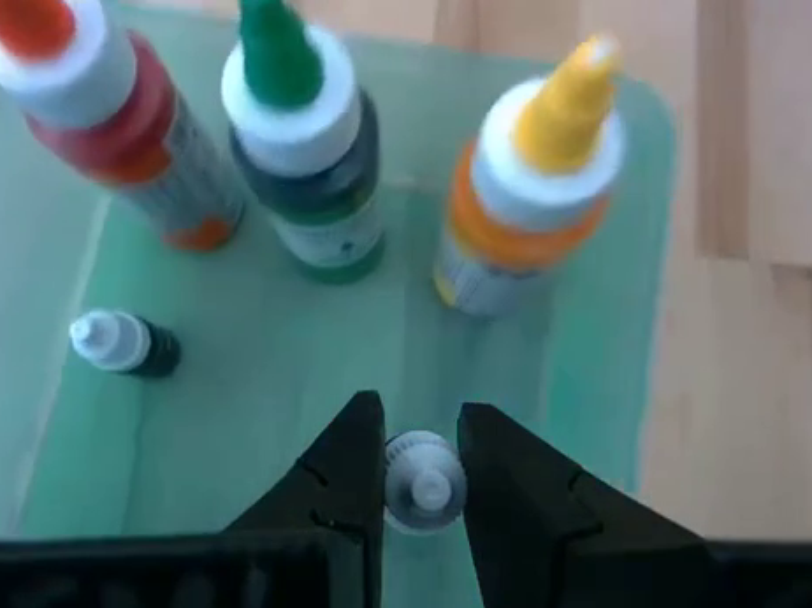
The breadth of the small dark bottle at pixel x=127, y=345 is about 1.7 cm.
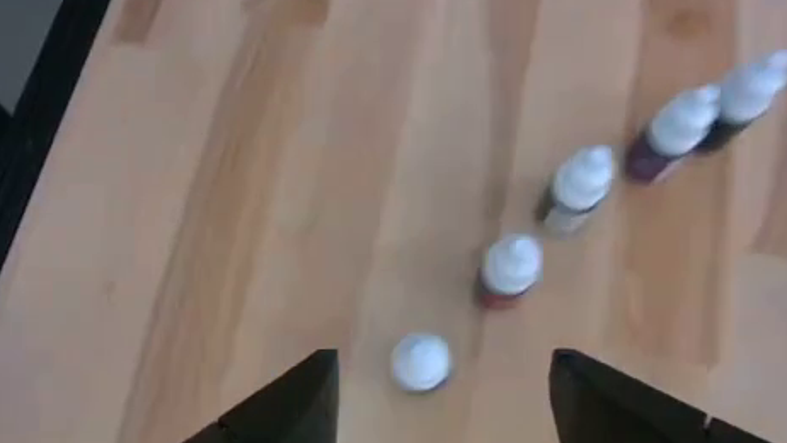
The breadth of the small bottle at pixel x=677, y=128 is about 1.7 cm.
